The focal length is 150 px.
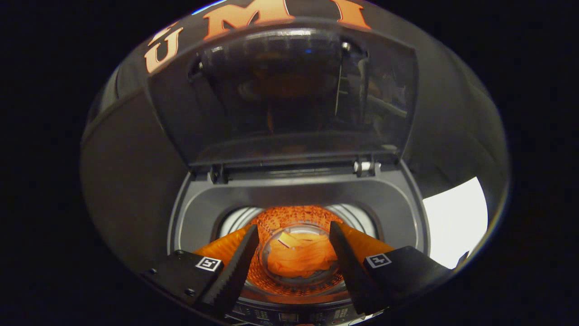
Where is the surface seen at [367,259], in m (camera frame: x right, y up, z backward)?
(0.047, -0.070, -0.065)

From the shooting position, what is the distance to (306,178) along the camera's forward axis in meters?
0.211

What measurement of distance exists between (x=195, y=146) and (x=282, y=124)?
145 millimetres

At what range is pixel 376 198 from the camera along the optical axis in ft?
0.693

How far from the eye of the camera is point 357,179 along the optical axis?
199 millimetres

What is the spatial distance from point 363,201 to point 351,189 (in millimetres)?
52

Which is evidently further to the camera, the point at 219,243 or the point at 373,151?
the point at 373,151

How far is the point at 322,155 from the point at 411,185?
162 mm

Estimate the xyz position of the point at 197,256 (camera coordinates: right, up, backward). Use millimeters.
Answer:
(-67, -73, -63)

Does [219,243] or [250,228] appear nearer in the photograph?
[219,243]

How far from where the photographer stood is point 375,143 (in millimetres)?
191

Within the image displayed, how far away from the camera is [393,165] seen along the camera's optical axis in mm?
213

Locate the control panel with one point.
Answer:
(290, 315)

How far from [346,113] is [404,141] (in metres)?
0.122

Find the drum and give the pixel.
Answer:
(290, 217)

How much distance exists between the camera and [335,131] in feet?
0.600

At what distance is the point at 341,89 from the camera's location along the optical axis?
5.57 inches

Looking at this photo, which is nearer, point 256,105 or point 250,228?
point 250,228

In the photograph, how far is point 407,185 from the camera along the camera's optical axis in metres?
0.181

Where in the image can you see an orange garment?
(301, 259)

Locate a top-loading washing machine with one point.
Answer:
[294,197]
